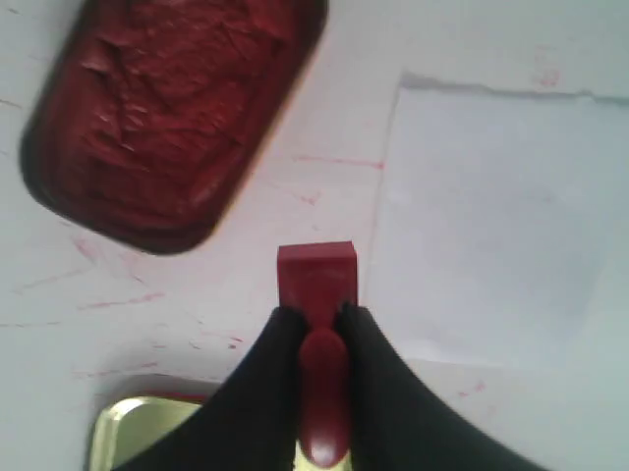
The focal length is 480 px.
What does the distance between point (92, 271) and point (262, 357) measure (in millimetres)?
163

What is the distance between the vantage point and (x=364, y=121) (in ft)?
0.70

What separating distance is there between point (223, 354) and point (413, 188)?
0.12 meters

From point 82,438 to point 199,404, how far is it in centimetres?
6.3

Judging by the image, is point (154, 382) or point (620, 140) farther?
point (154, 382)

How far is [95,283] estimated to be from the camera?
0.23 metres

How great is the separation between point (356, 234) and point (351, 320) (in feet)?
0.39

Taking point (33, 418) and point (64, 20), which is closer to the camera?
point (64, 20)

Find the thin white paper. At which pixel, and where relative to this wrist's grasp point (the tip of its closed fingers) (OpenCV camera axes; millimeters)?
(491,217), offset (81, -30, 104)

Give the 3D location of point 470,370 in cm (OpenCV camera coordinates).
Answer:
(7.8, 7.7, 24.0)

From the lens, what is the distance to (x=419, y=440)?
66 millimetres

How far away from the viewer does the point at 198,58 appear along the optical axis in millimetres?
200

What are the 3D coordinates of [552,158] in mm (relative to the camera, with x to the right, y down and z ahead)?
(107, -25, 218)

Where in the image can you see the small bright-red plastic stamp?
(316, 276)

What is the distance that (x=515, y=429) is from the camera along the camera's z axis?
0.25m

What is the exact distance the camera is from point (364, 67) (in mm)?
208

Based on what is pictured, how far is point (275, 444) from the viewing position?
0.219ft

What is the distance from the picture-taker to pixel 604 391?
0.24 meters
